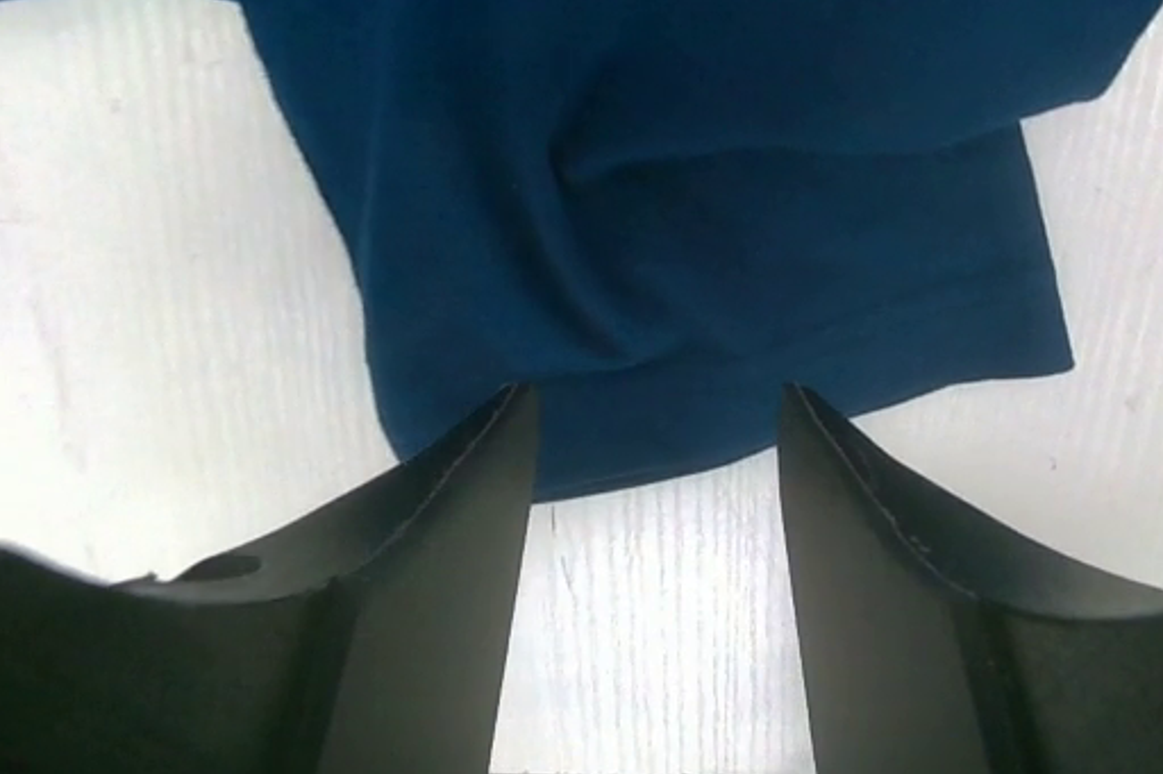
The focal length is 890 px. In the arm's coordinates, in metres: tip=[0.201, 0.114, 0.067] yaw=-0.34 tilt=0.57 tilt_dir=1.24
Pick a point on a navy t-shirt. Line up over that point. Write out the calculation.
Navy t-shirt: pixel (657, 53)
Where the gripper would land: (654, 316)
Gap right in the picture ≈ 0.002 m
Gap up in the picture ≈ 0.058 m
Picture right, in the arm's axes = (cos(yaw), sin(yaw)) = (cos(-0.34), sin(-0.34)) = (0.943, -0.333)
Picture up, in the arm's axes = (-sin(yaw), cos(yaw)) = (0.333, 0.943)
Move = gap right × picture right + gap up × picture up = 0.002 × (0.943, -0.333) + 0.058 × (0.333, 0.943) = (0.021, 0.054) m
New position = tip + move = (0.201, 0.114) + (0.021, 0.054) = (0.222, 0.168) m
Distance to move = √(0.021² + 0.054²) = 0.058 m
Lined up before the move (within 0.02 m)? 0.058 ≥ 0.02, so no
